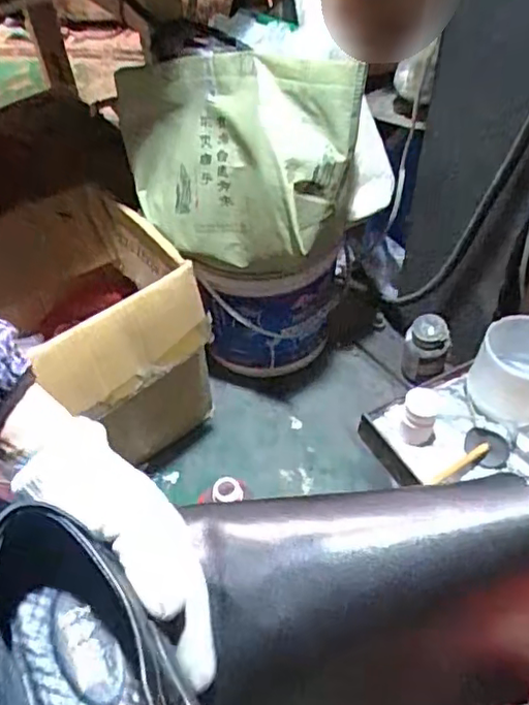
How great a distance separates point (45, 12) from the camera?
1403 mm

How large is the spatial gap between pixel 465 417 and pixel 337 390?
362 millimetres

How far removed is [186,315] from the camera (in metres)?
0.77

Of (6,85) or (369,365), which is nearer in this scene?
(369,365)

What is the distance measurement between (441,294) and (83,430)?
2.279ft

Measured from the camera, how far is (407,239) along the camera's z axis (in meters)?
1.00

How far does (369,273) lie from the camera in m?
1.09

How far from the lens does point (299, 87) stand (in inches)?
25.94

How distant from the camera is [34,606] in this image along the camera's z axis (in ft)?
1.09

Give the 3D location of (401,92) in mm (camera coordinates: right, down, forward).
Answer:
(177, -337, 817)

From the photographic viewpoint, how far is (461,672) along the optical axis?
0.47 meters

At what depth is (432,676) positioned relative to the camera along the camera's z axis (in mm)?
460

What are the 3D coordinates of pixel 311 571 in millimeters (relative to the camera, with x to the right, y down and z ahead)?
(29, 137, 392)

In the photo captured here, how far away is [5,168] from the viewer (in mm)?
994

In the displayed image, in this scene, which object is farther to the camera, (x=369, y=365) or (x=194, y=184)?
(x=369, y=365)

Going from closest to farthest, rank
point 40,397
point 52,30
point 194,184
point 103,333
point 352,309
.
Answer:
point 40,397 → point 103,333 → point 194,184 → point 352,309 → point 52,30

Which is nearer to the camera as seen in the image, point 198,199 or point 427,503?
point 427,503

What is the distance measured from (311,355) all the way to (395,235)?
0.23 meters

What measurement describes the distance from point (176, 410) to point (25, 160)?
495 millimetres

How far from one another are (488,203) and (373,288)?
0.36 m

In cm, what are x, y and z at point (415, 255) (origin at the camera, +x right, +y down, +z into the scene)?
(24.2, -15.6, 100.9)

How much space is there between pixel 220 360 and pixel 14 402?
0.69 m

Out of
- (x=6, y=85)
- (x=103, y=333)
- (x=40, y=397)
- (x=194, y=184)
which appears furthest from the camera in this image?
(x=6, y=85)
